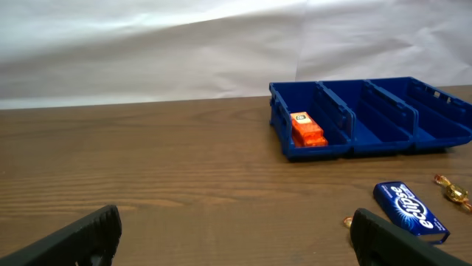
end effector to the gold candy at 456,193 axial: 19.0cm
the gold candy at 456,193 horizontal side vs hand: right
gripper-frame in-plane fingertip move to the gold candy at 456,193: 28.2cm to the right, 13.3cm down
